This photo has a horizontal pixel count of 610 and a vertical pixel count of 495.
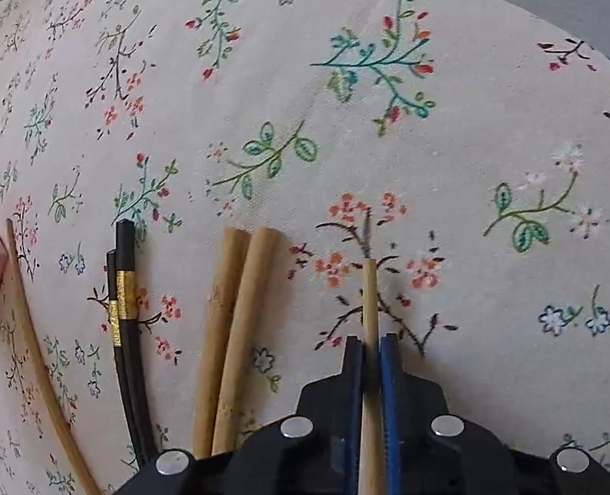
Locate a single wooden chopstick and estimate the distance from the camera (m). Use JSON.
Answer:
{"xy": [370, 296], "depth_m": 0.123}

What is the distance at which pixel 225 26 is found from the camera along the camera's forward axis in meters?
0.155

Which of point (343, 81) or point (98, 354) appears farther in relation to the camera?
point (98, 354)

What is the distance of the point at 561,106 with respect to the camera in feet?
0.339

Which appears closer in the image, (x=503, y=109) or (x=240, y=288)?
(x=503, y=109)

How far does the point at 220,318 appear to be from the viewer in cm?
14.2

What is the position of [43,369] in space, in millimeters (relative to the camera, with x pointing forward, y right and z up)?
(197, -162, -71)

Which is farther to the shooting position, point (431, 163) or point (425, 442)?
point (431, 163)

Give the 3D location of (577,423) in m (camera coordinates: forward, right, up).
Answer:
(0.097, 0.085, -0.058)

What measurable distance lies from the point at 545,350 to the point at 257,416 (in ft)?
0.338

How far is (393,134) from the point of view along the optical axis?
12.5 centimetres

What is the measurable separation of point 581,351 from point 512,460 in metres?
0.061

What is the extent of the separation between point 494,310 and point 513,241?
0.022 metres

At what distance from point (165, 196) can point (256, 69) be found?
0.207 ft

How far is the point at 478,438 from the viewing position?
0.221 ft

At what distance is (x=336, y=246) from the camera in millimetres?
131

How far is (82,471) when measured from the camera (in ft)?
0.593

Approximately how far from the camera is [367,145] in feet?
0.419
